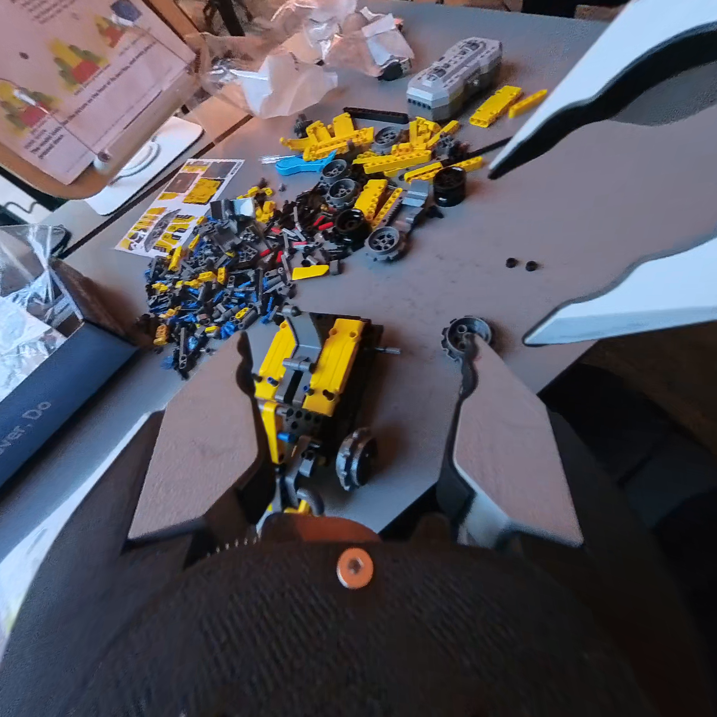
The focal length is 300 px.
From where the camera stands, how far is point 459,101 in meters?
0.33

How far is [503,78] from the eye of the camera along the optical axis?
0.35 m

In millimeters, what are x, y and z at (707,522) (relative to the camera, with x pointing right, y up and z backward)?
(240, -113, -206)

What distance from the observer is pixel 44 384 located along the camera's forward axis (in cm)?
27.2

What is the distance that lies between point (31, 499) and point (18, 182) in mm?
1848

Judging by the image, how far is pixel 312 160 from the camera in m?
0.37

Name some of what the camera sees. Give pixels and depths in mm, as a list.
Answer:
- half-built yellow-and-black brick vehicle [314,384]: 211 mm

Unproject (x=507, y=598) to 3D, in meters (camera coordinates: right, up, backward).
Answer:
(0.023, -0.037, -0.046)

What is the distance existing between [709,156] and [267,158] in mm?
452

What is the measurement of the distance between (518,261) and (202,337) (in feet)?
0.99

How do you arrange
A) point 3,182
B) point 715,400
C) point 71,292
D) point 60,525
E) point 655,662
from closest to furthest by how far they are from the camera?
point 655,662
point 60,525
point 71,292
point 715,400
point 3,182

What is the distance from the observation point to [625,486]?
0.23 metres

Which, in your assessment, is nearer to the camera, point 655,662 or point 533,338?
point 655,662

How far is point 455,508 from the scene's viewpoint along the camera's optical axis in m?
0.07

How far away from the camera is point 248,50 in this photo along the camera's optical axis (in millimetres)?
377

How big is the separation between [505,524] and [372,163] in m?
0.36

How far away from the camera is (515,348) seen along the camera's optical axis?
8.61 inches

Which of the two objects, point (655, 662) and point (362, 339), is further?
point (362, 339)
